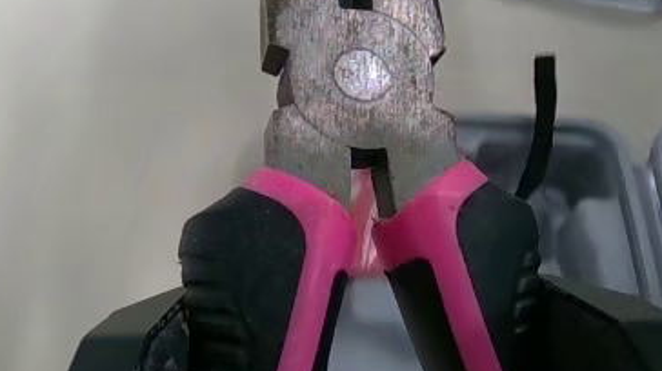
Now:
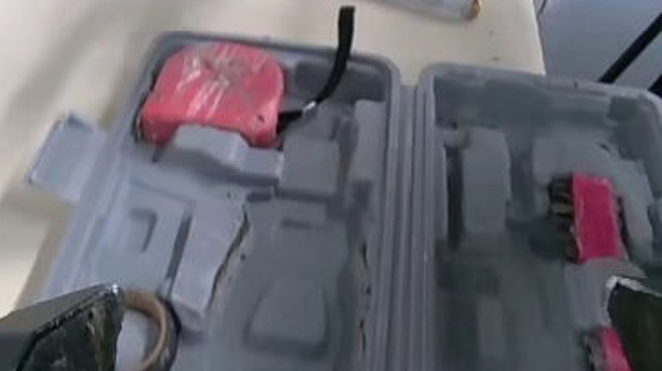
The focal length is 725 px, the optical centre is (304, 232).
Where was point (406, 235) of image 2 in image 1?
out of view
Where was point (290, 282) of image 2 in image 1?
out of view
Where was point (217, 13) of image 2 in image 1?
hidden
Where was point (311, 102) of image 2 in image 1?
hidden
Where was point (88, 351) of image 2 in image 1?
on the gripper
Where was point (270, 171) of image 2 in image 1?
hidden
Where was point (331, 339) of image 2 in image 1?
out of view
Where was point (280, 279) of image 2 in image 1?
out of view
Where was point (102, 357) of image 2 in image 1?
on the gripper
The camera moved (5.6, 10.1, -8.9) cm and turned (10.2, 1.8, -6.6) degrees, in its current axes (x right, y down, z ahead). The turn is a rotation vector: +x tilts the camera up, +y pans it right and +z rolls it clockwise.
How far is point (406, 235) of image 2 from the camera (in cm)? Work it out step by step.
Same point in image 1: out of view, so can't triangulate
Depth ≈ 27.0 cm
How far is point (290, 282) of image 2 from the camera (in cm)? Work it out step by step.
Same point in image 1: out of view, so can't triangulate
Depth ≈ 26.5 cm
